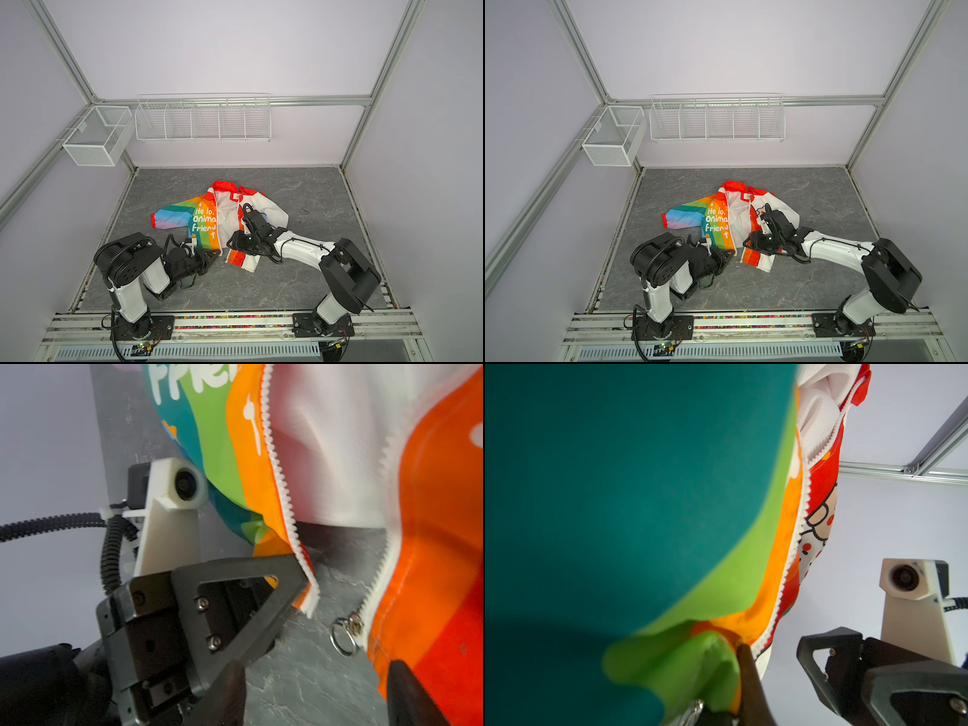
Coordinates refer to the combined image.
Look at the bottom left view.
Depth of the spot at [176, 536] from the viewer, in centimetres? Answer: 23.0 centimetres.
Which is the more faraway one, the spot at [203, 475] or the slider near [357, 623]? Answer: The spot at [203, 475].
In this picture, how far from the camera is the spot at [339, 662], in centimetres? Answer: 19.0 centimetres.
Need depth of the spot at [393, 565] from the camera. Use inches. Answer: 5.0 inches.
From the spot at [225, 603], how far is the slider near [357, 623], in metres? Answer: 0.081 metres.
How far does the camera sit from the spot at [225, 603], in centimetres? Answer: 20.0 centimetres.
